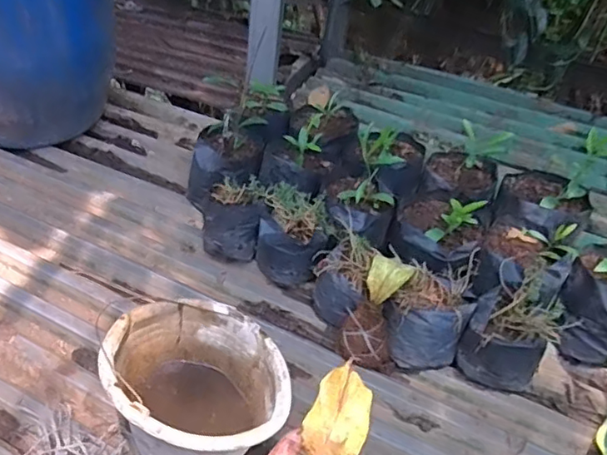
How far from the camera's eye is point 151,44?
1.75m

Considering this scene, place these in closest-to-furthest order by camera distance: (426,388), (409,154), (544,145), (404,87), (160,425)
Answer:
(160,425) → (426,388) → (409,154) → (544,145) → (404,87)

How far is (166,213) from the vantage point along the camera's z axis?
3.917 ft

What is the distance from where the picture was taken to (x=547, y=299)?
0.94 m

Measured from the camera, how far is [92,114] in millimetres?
1323

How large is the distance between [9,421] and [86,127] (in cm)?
75.8

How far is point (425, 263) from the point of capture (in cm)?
100.7

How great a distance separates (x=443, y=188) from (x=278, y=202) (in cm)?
30.8

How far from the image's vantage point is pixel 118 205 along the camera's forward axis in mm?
1183

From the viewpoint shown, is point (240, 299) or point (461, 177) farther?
point (461, 177)

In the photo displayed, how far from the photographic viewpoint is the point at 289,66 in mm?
1703

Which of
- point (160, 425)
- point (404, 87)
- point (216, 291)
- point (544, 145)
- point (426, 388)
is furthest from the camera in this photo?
point (404, 87)

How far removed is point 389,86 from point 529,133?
0.39 m

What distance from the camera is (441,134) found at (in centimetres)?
152.5

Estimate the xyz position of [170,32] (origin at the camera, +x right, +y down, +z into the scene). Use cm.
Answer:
(-44.0, -64.0, 184.9)

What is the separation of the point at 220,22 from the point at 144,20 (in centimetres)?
25.7

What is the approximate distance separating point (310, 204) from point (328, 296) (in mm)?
177

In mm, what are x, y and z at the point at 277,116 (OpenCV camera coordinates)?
(-60, -241, 1251)

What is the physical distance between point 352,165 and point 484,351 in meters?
0.46

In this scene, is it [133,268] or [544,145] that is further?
[544,145]

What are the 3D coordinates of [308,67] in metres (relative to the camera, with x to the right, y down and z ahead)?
(0.008, -0.493, 1.806)

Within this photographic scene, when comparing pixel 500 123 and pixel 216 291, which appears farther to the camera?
pixel 500 123
